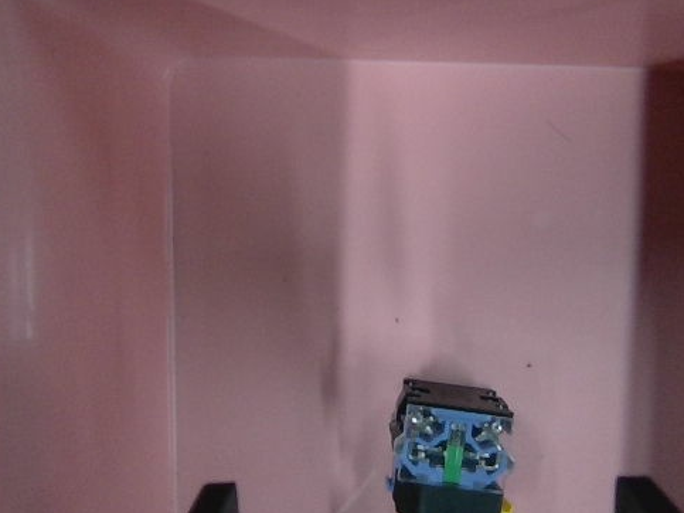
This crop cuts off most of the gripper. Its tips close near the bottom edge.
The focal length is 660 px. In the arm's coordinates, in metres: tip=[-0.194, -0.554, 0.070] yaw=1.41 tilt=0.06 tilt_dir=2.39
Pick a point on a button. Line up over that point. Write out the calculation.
Button: pixel (452, 479)
Where the gripper would land: (410, 448)
Error right in the image ≈ 0.012 m
Error up in the image ≈ -0.009 m
Image right, in the arm's axes = (cos(yaw), sin(yaw)) = (cos(1.41), sin(1.41)) = (0.160, 0.987)
Image up, in the arm's axes = (-sin(yaw), cos(yaw)) = (-0.987, 0.160)
Move = error right · image right + error up · image up = 0.012 · (0.160, 0.987) + (-0.009) · (-0.987, 0.160) = (0.011, 0.010) m
New position = tip + move = (-0.194, -0.554) + (0.011, 0.010) = (-0.183, -0.544) m
Length of the move = √(0.011² + 0.010²) = 0.015 m
Lined up before moving (within 0.02 m)? 0.015 < 0.02, so yes
